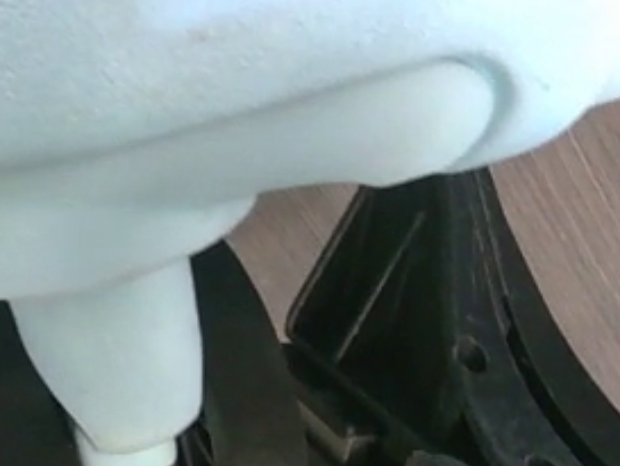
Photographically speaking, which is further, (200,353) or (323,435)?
(323,435)

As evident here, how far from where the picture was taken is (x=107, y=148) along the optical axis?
9.9 centimetres

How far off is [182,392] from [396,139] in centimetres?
4.5

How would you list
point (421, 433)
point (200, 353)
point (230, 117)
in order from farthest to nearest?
1. point (421, 433)
2. point (200, 353)
3. point (230, 117)

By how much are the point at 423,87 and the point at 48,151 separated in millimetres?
42

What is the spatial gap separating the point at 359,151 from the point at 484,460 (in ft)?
0.426

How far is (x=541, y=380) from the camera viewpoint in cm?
24.9

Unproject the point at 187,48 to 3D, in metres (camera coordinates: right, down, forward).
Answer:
(-0.012, -0.017, 0.096)

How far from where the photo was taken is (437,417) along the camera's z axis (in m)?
0.240

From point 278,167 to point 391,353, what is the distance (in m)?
0.156

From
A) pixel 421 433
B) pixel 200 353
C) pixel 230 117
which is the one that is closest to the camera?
pixel 230 117

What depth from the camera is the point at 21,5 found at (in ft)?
0.293

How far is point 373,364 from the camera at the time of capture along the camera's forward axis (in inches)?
10.44

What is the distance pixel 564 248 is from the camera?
451 mm

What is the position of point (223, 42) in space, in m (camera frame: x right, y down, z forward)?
(-0.009, -0.018, 0.097)

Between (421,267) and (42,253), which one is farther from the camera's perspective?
(421,267)

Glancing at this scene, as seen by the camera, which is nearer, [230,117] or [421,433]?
[230,117]

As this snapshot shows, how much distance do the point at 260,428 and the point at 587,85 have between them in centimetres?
7.0

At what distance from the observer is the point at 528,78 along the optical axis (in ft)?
0.383

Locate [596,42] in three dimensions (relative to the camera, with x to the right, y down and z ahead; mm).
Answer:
(32, -21, 121)

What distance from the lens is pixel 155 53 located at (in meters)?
0.095

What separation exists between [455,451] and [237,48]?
0.518 feet

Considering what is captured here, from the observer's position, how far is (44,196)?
10.2cm
